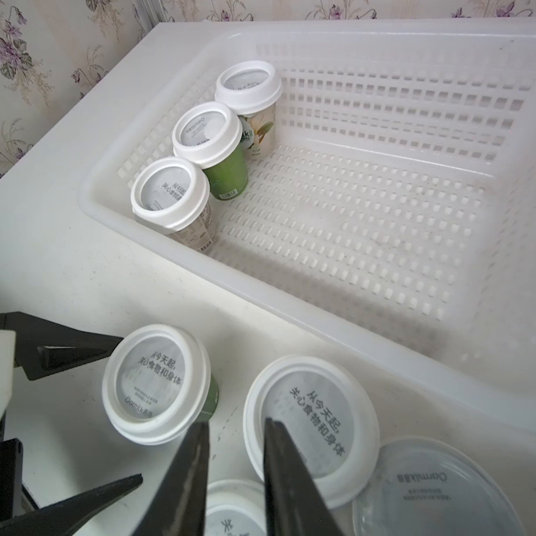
In a right-to-left scan of the image, is the white basket at (x=443, y=218) met before or after the midpoint?
A) before
B) after
A
Is the claim 'the white basket at (x=443, y=218) is not on the right side of the photo' correct?
A) yes
B) no
B
